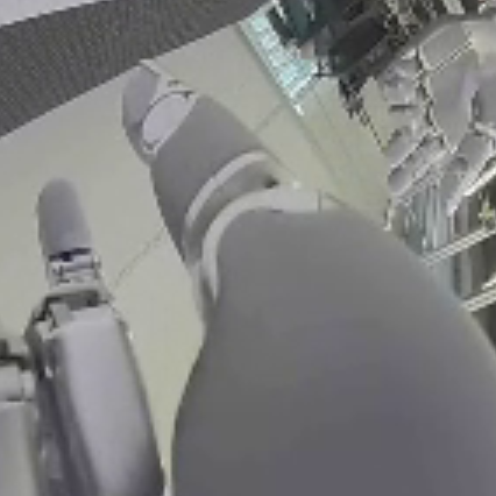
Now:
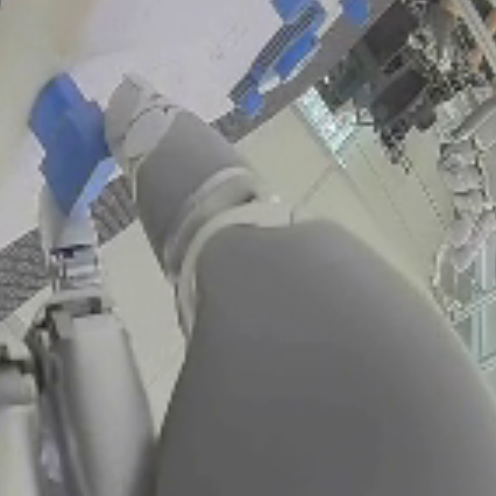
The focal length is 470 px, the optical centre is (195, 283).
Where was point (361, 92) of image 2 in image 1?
[320, 37]
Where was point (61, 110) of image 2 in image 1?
out of view
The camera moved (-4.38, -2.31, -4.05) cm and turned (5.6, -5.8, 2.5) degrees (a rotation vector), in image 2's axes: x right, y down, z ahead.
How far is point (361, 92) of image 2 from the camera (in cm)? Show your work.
Same point in image 1: (320, 37)
Lens distortion: too large to triangulate
Estimated depth ≈ 190.1 cm
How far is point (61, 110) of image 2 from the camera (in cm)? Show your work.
Same point in image 1: out of view, so can't triangulate
Estimated depth ≈ 12.1 cm
